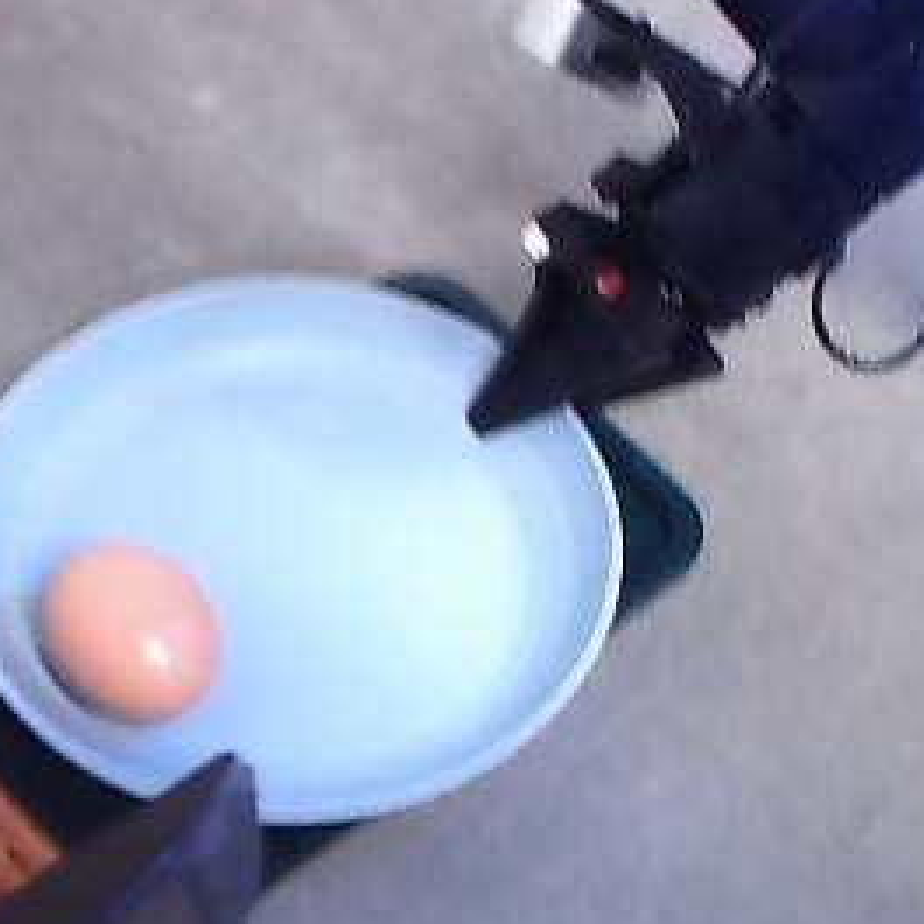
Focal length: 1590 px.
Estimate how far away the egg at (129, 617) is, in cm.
48.9
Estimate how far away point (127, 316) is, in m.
0.543
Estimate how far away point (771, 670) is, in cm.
55.7
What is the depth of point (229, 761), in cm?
12.5
